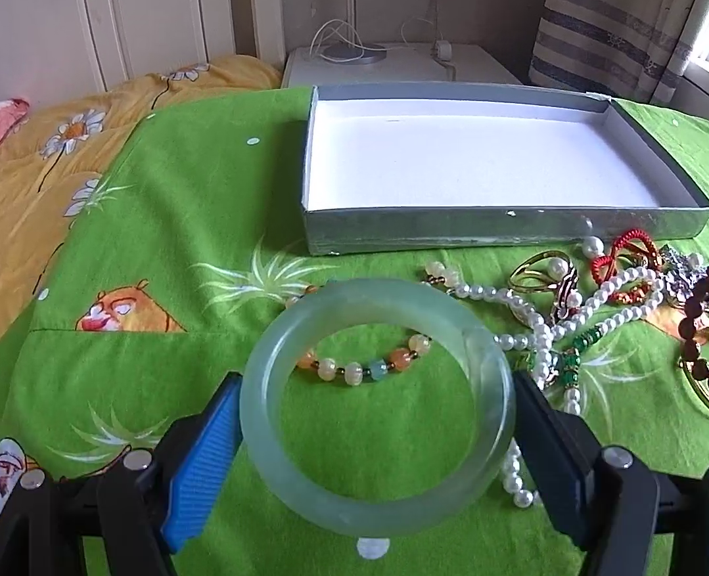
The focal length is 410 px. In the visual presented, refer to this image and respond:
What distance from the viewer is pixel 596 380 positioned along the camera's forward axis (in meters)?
0.169

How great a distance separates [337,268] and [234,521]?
13.9 centimetres

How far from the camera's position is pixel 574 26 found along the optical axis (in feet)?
2.026

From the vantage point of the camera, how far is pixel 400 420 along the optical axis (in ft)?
0.542

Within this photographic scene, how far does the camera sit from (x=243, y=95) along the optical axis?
376 millimetres

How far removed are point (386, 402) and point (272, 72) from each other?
2.891 feet

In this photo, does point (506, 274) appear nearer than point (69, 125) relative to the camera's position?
Yes

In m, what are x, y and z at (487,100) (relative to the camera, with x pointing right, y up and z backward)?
(0.118, 0.168, -0.323)

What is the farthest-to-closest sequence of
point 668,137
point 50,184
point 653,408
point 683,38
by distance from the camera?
point 50,184 → point 683,38 → point 668,137 → point 653,408

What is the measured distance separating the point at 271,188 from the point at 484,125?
190 millimetres

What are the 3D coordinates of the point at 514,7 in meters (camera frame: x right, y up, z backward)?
(0.428, 0.766, -0.849)

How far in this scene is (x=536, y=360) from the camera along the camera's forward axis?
16.7 centimetres

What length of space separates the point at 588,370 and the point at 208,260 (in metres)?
0.214

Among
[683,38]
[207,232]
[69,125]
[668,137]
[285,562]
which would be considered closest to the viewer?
[285,562]

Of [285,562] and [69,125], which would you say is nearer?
[285,562]

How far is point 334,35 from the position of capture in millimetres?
840

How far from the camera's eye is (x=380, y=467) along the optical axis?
0.501 feet

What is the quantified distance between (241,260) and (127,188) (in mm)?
142

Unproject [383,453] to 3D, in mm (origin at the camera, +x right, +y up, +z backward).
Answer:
(11, -68, -156)

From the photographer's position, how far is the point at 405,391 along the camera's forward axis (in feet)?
0.570

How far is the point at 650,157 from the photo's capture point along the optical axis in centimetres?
27.3

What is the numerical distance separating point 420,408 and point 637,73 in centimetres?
84.3

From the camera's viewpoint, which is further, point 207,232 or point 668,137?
point 668,137
